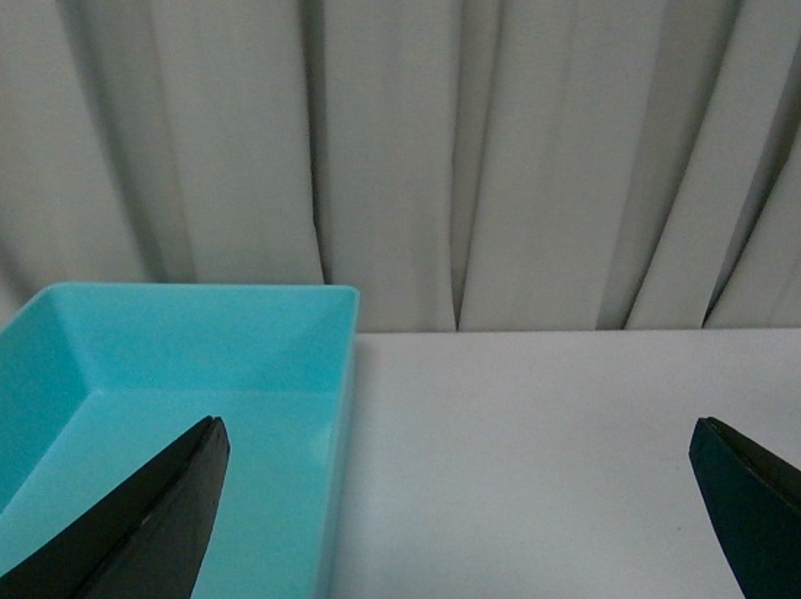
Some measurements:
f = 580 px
The blue box at x=123, y=360 — depth (centimetres)? Use a full sentence. -> The photo places the blue box at x=123, y=360 at a depth of 46.9 cm.
left or right for the blue box at x=123, y=360
Use a full sentence. -> Aligning the TCP with the blue box at x=123, y=360 requires a shift to the left.
